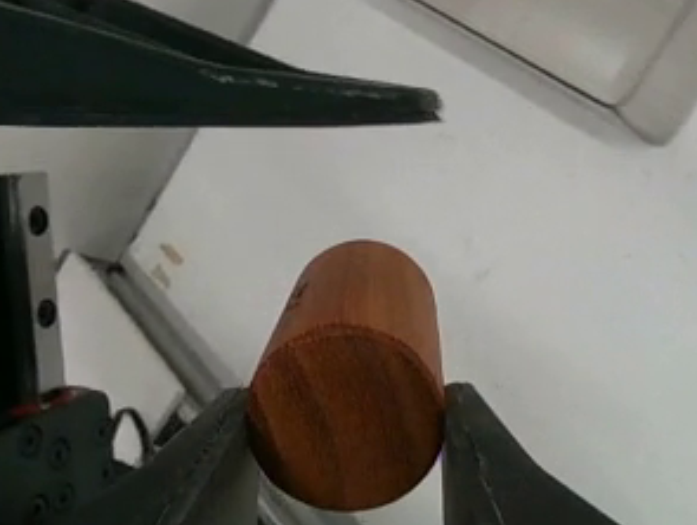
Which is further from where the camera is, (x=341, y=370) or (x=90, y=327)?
(x=90, y=327)

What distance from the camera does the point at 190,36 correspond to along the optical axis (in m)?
0.190

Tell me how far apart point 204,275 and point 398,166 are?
0.176m

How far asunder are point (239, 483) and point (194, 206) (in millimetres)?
581

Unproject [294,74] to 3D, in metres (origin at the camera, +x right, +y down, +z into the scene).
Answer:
(-0.009, -0.031, 0.158)

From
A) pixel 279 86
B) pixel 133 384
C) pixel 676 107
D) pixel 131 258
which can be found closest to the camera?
pixel 279 86

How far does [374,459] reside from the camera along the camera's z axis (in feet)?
0.440

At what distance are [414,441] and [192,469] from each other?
0.124ft

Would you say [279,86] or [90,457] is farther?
[90,457]

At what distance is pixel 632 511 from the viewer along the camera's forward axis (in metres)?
0.443

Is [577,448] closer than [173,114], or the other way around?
[173,114]

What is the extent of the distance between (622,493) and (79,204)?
1.645 feet

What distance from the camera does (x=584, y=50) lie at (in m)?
0.516

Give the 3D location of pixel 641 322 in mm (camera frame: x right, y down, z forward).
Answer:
(147, 30, 462)

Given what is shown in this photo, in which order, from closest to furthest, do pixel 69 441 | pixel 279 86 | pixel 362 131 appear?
pixel 279 86, pixel 69 441, pixel 362 131

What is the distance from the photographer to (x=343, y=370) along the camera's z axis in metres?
0.132

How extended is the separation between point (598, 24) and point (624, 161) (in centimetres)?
8.3

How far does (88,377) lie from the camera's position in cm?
72.9

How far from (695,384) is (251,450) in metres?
0.353

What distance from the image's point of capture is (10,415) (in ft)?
0.637

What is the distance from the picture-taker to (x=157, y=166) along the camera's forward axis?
790mm

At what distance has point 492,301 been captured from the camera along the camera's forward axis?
0.519m

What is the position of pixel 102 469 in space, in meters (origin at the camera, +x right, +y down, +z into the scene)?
(-0.056, 0.047, 0.214)
